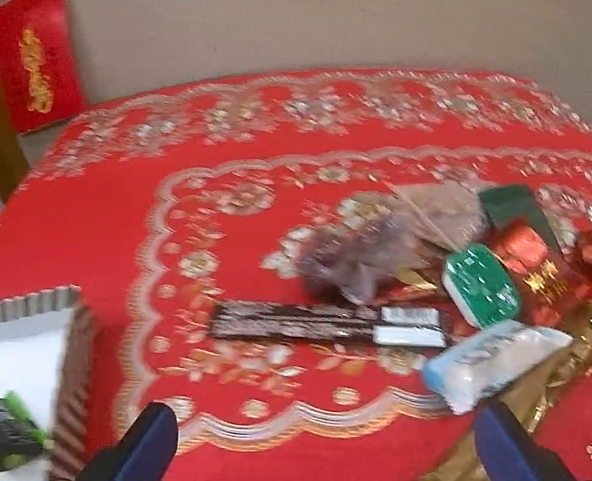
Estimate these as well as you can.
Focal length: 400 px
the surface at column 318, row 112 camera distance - 481 millimetres.
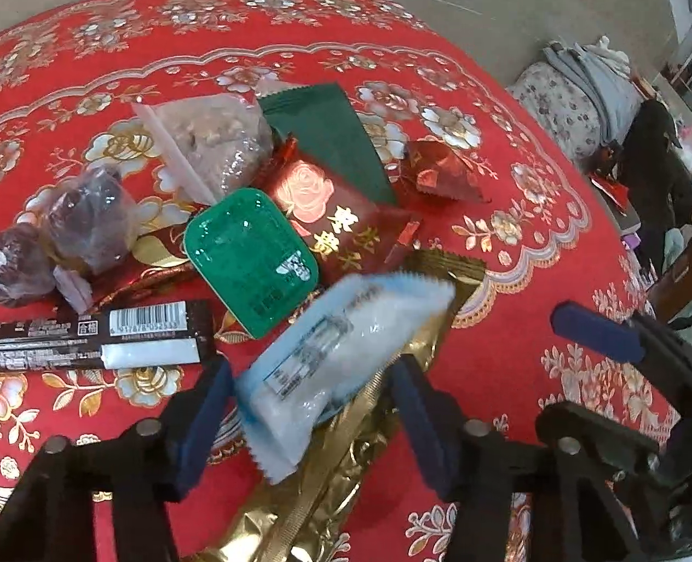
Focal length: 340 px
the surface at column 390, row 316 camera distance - 114 millimetres.
